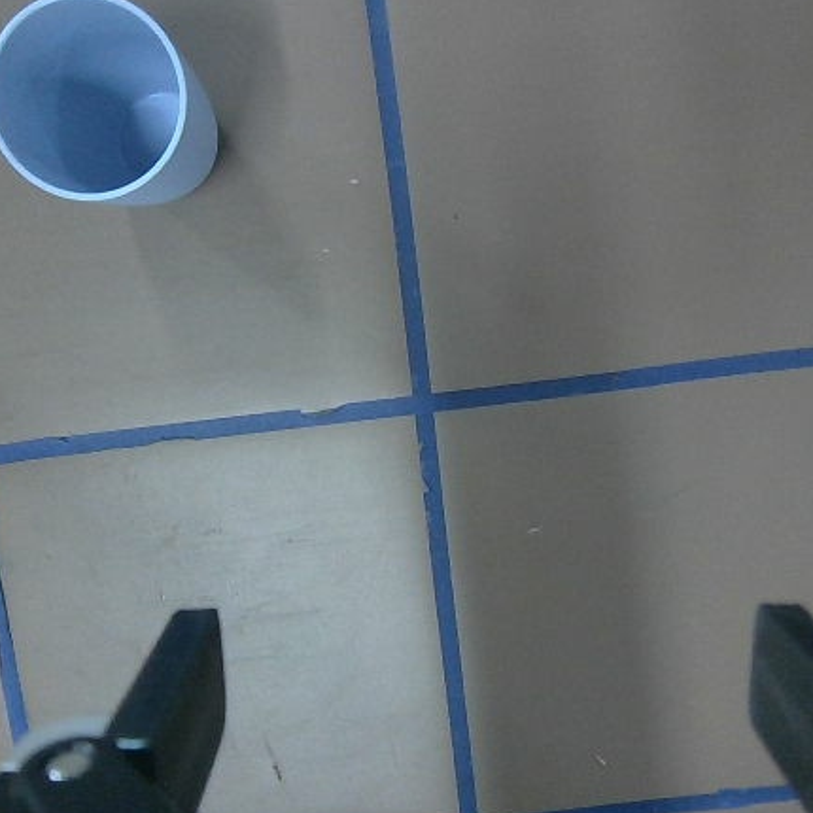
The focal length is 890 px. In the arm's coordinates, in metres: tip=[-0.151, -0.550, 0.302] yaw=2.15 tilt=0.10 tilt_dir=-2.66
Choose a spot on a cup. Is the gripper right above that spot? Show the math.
Cup: at (97, 110)
Spot straight below the gripper: (452, 427)
Offset right in the picture: about -0.167 m
Offset up in the picture: about 0.157 m
Picture right, in the arm's axes = (cos(yaw), sin(yaw)) = (cos(2.15), sin(2.15)) = (-0.547, 0.837)
Picture up, in the arm's axes = (-sin(yaw), cos(yaw)) = (-0.837, -0.547)
Move = offset right * picture right + offset up * picture up = -0.167 * (-0.547, 0.837) + 0.157 * (-0.837, -0.547) = (-0.040, -0.226) m
New position = tip + move = (-0.151, -0.550) + (-0.040, -0.226) = (-0.191, -0.776) m
Length of the move = sqrt((-0.040)^2 + (-0.226)^2) = 0.230 m
Lined up (within 0.02 m)? 0.230 >= 0.02, so no
